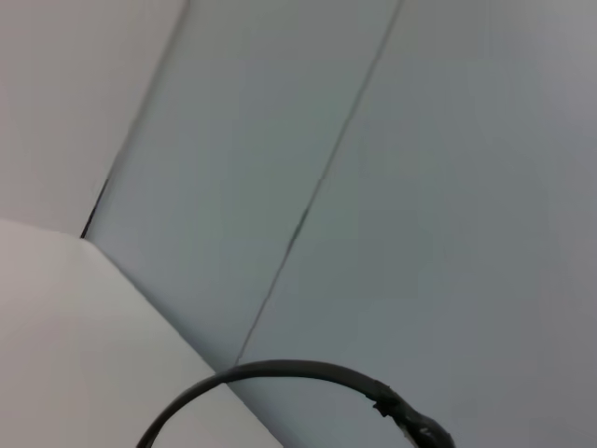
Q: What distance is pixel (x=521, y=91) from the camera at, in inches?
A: It's about 17.3 in away.
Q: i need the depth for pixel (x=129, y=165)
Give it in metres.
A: Estimated at 0.824 m.
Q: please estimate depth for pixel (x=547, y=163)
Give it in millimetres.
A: 415 mm.
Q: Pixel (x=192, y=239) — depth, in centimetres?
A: The camera is 68.9 cm from pixel (x=192, y=239).
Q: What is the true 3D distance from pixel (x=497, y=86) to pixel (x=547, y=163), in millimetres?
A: approx 81 mm
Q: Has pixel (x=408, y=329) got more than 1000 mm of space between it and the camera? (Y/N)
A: N
